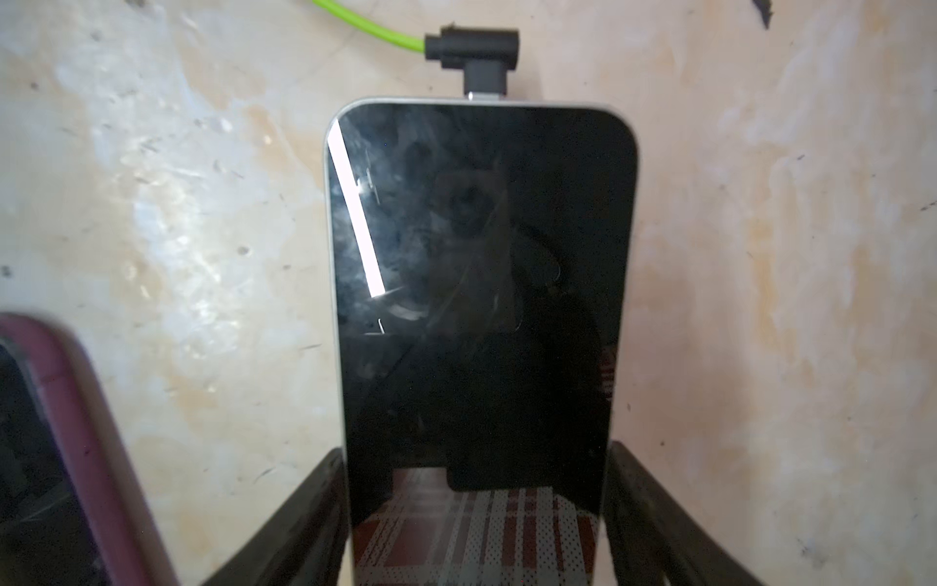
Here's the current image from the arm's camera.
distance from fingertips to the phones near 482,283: 56 millimetres
